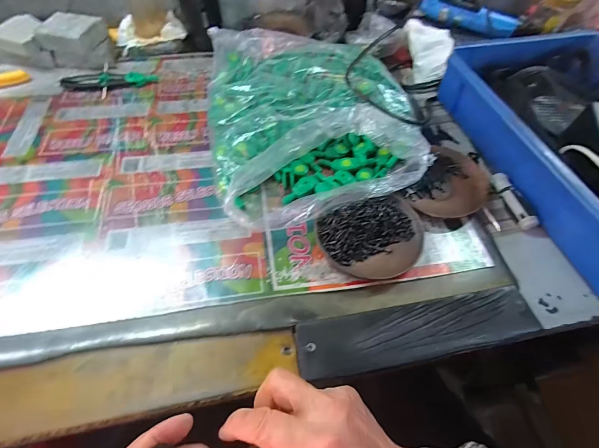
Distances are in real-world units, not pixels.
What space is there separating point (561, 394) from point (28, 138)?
0.972m

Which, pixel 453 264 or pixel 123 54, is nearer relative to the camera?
pixel 453 264

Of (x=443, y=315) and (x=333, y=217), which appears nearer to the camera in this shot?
(x=443, y=315)

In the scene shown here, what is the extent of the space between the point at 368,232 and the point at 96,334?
278mm

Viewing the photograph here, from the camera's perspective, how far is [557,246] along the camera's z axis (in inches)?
14.16

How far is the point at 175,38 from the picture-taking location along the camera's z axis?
54.7 cm

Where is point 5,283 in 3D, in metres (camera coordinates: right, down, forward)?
(-0.290, 0.059, 0.313)

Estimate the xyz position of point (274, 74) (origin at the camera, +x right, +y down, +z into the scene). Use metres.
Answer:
(-0.037, -0.220, 0.467)

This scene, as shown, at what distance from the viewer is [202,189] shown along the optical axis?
39.0 centimetres

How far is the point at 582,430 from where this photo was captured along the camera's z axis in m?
0.556

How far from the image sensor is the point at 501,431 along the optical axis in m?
0.708

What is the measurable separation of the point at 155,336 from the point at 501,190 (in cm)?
42.0

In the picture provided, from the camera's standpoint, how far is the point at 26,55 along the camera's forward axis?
501mm

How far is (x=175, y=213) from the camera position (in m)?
0.368

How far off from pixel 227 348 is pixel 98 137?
1.138ft

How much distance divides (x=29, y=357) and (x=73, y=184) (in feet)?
0.659

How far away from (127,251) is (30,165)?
0.203 m

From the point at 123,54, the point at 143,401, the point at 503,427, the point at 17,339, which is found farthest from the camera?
the point at 503,427

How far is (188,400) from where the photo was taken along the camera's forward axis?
260mm

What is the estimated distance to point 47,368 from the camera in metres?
0.272

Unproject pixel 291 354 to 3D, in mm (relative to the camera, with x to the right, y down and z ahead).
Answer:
(-7, 117, 286)

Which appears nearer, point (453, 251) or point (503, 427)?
point (453, 251)

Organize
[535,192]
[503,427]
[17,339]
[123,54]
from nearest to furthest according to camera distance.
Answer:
[17,339] < [535,192] < [123,54] < [503,427]
